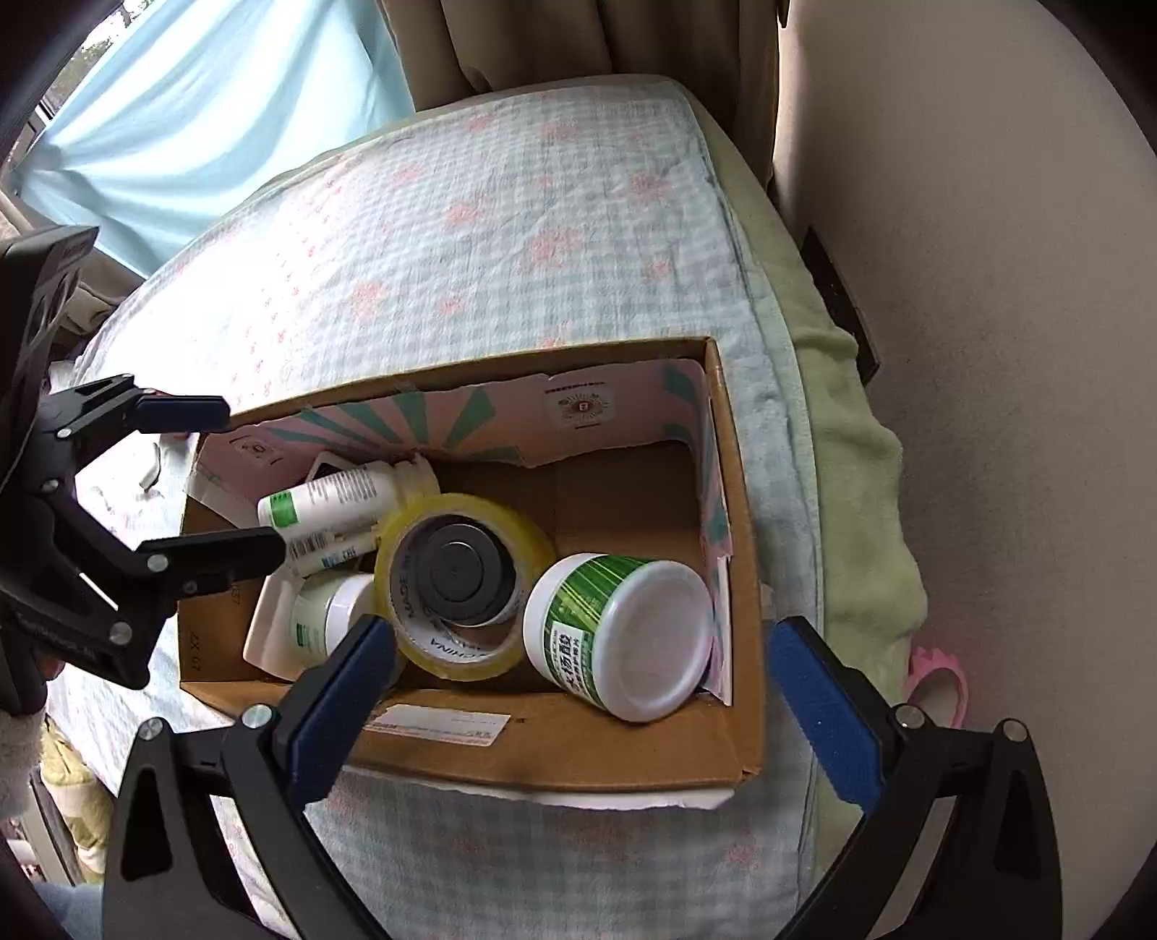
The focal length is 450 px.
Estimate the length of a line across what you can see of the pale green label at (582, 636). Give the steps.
True size ≈ 6.0 cm
Endpoints: (567, 688), (607, 555)
Apparent size = sqrt((607 - 567)^2 + (688 - 555)^2) = 139 px
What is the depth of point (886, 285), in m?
0.366
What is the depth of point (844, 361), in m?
0.281
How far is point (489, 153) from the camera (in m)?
0.371
